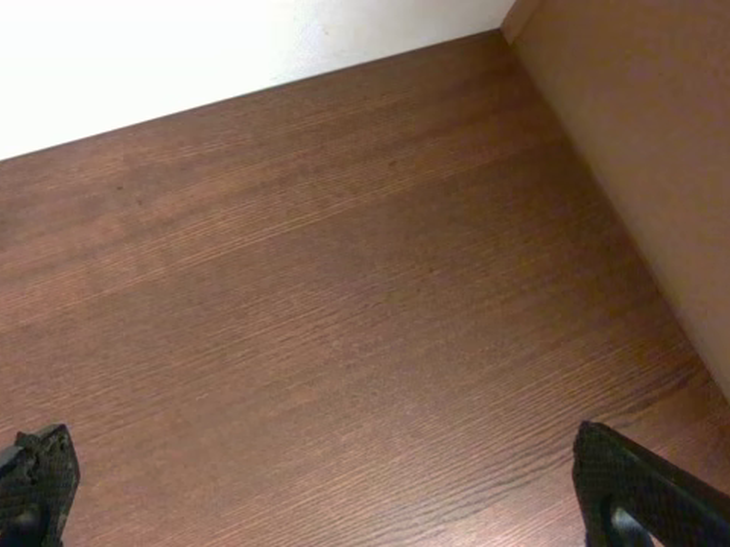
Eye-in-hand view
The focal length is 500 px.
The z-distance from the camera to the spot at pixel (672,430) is 461 millimeters.
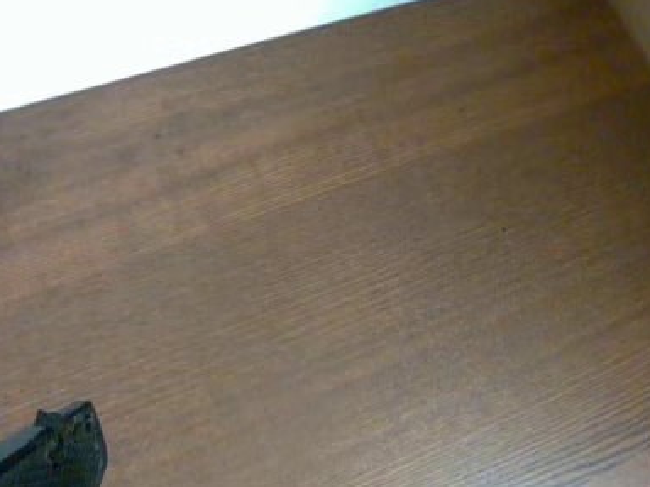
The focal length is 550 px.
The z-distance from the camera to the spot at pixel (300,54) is 471 millimeters.
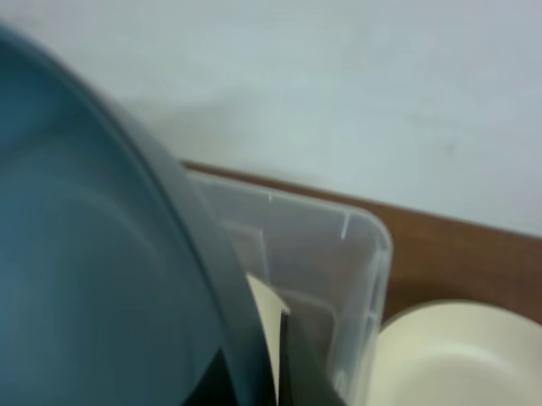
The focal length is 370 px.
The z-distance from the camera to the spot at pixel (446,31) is 280 millimeters.
